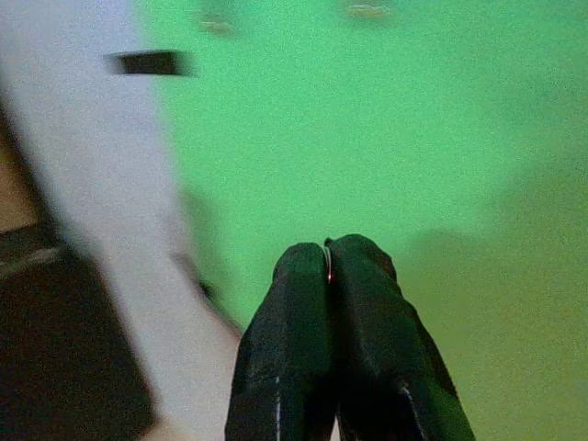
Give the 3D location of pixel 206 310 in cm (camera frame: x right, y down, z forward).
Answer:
(-10.4, 11.1, 43.8)

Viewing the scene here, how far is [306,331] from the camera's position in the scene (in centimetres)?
6.2

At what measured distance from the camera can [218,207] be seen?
0.34 m

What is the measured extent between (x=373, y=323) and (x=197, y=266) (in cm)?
36.7

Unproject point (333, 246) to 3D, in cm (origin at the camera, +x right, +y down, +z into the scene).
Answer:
(1.0, 0.8, 9.3)

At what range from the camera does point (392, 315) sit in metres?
0.07

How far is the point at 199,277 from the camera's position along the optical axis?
1.372 ft

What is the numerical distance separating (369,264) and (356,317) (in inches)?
0.76

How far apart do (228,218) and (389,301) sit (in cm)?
27.6

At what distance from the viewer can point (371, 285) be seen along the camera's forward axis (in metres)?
0.07

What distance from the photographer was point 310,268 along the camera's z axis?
80mm

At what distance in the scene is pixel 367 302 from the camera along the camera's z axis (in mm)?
68

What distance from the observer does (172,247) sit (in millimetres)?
432

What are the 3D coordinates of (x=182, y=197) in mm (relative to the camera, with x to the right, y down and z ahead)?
(-112, -18, 372)

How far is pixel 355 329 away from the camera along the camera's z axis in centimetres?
6.4
